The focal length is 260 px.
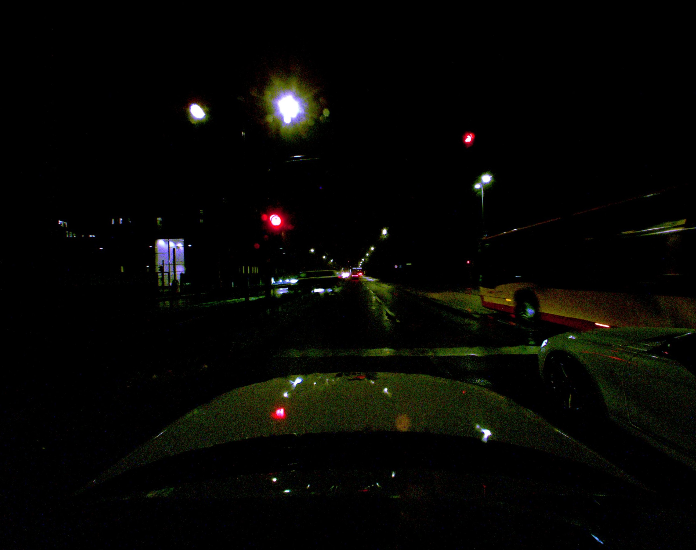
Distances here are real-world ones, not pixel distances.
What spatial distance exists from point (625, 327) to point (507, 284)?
5.77m

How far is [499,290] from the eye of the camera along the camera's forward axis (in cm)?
870

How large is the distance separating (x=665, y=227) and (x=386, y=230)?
48995mm

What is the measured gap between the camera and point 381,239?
190 feet

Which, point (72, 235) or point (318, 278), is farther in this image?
point (318, 278)

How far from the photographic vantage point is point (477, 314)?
9.29m

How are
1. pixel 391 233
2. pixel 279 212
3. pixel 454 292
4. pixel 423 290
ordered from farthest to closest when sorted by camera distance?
pixel 391 233 → pixel 423 290 → pixel 454 292 → pixel 279 212

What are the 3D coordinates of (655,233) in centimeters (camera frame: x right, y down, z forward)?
(659, -86, 567)

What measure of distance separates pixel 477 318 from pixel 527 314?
1.64 m

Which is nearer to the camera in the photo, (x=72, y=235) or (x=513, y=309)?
(x=72, y=235)

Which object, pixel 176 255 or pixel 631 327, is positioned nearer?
pixel 631 327

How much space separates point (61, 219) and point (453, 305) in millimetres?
12229

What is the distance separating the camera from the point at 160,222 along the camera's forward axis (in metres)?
42.6

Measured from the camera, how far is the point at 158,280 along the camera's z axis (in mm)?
32527

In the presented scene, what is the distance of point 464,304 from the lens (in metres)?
12.3

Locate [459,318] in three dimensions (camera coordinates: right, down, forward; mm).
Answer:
(3547, 1480, 8708)

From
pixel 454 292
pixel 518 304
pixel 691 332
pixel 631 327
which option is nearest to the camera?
pixel 691 332

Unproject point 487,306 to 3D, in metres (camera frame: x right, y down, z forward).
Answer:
(4.83, 1.16, 9.37)

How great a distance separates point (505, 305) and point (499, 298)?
36 cm

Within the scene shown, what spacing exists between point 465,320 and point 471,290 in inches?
473

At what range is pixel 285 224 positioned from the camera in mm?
8811

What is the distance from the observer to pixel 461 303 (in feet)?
41.8

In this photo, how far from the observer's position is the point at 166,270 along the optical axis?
92.5ft
